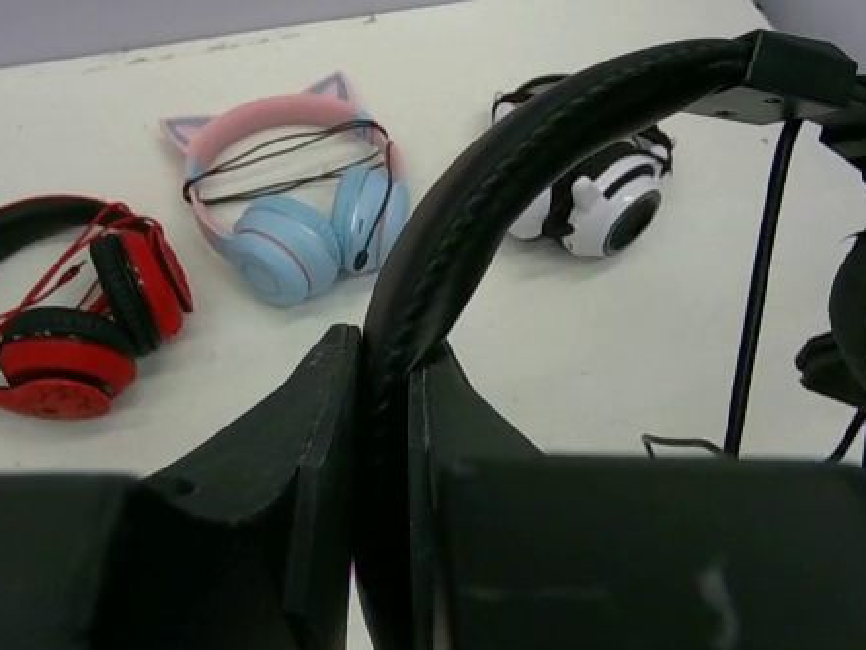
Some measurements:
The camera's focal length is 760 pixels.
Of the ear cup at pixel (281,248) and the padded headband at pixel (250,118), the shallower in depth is the ear cup.
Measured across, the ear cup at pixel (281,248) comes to 8 centimetres.
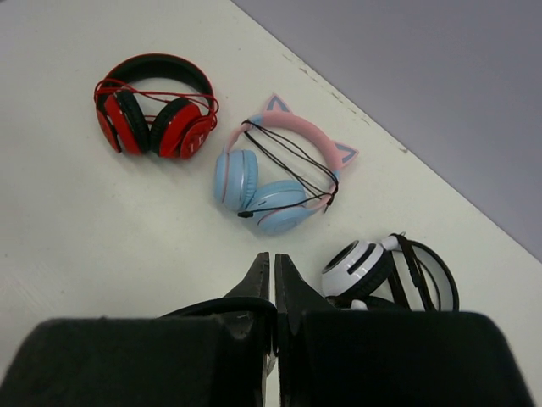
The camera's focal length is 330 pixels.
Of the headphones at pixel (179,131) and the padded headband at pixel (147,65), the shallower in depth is the headphones.
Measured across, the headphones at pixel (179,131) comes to 17 centimetres.
